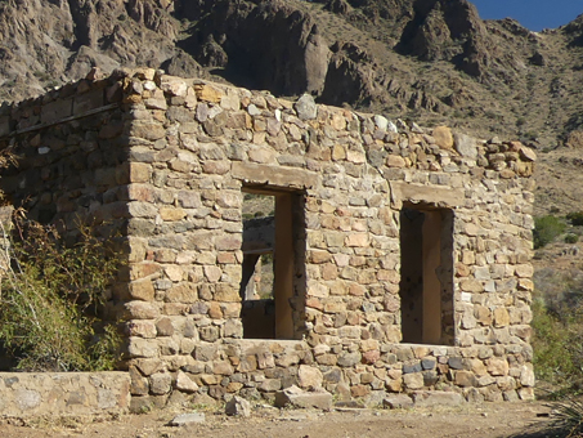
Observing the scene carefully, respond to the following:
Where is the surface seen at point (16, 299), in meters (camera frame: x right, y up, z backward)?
(-2.54, -0.74, -8.23)

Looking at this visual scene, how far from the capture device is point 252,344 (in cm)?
882

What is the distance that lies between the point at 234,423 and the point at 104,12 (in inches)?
2703

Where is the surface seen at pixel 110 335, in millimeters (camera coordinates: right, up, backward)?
(-1625, -1045, -8102)

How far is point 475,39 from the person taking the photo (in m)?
56.2

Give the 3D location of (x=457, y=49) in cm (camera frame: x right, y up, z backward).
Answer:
(929, 978, -5698)

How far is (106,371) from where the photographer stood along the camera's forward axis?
25.7ft

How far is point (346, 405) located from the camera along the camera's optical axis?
30.8 ft

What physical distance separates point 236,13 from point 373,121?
196 ft

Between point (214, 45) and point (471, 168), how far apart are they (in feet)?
189

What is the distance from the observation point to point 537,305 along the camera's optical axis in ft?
56.5

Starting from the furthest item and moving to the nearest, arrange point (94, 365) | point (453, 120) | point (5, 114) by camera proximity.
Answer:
point (453, 120) → point (5, 114) → point (94, 365)

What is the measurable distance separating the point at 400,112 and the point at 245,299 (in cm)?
3405

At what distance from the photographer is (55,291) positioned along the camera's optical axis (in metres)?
8.40

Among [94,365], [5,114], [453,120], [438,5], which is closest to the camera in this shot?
[94,365]

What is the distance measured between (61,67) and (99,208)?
58.8 meters

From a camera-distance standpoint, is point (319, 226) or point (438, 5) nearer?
point (319, 226)

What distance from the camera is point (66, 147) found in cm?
883

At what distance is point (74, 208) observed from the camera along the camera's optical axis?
28.3 ft

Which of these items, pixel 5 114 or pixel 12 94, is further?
pixel 12 94

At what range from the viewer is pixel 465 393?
423 inches

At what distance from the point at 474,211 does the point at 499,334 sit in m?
1.45

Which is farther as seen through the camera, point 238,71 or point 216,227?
point 238,71
